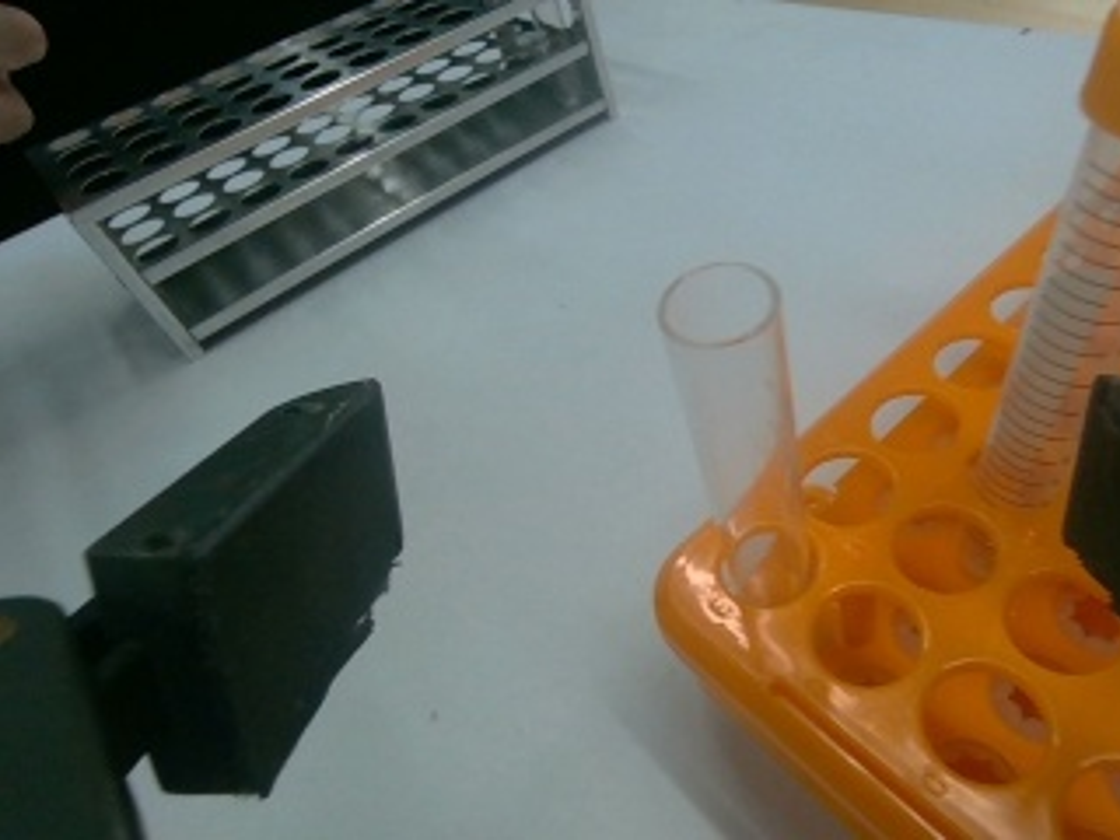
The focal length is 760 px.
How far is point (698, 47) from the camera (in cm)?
45.9
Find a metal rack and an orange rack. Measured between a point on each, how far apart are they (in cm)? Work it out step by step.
Metal rack: pixel (243, 180), depth ≈ 33.8 cm
Orange rack: pixel (953, 691), depth ≈ 12.1 cm
Gap across the image ≈ 28.2 cm
Depth gap = 33.8 - 12.1 = 21.7 cm
Straight-line distance = √(gap across the image² + depth gap²) = √(28.2² + 21.7²) = 35.6 cm
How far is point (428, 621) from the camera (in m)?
0.208
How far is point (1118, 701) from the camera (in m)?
0.114
